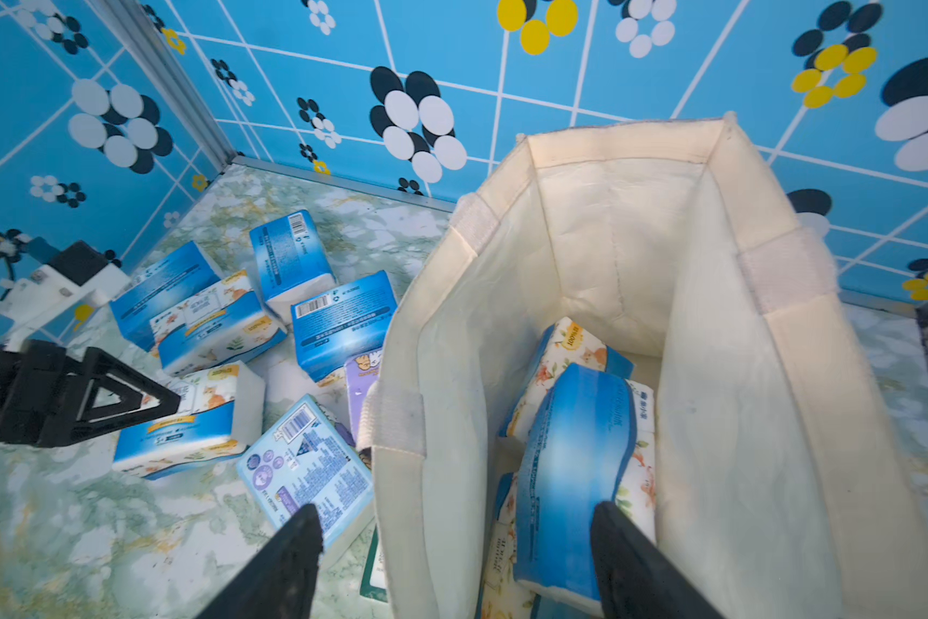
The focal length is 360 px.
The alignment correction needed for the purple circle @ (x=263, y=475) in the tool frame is 191 mm left and 213 mm down.
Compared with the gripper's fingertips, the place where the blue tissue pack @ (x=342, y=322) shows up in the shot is higher.
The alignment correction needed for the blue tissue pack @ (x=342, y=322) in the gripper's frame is 133 mm left and 117 mm down.
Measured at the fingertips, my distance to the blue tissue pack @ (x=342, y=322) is 378 mm.
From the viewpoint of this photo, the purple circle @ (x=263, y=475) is 370 mm away.
